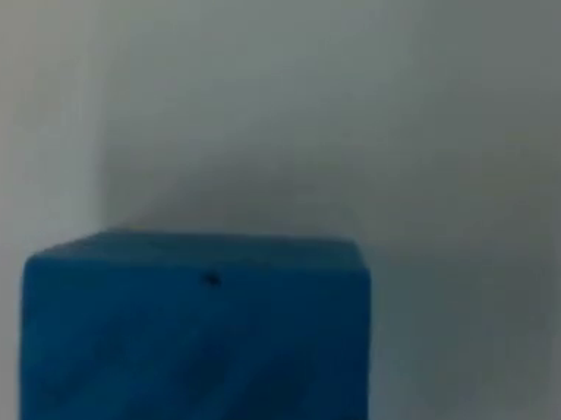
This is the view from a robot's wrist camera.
how far away is the blue cube at pixel column 195, row 387 from the camera in this shot
Tell me briefly. It's roughly 0.127 meters from the lens.
Which one is deeper in the image, the spot at pixel column 281, row 43 or the spot at pixel column 114, row 270? Tell me briefly. The spot at pixel column 281, row 43 is the farther one.
Work out how far the spot at pixel column 485, row 401 is from the camera's viewpoint. Tell me briefly. Roughly 0.177 meters from the viewpoint.
distance from camera to the spot at pixel column 538, row 9? Tell me briefly. Somewhere near 0.176 meters.
Could you estimate how far the spot at pixel column 296, row 25 is from the camera? Tell me briefly. Its depth is about 0.178 meters.
What's the range from the camera to the spot at pixel column 160, row 229? Tell me briefly. It's about 0.180 meters away.
Find the distance between the spot at pixel column 268, row 62 and the camera. Tell me briefly. Estimated at 0.178 meters.
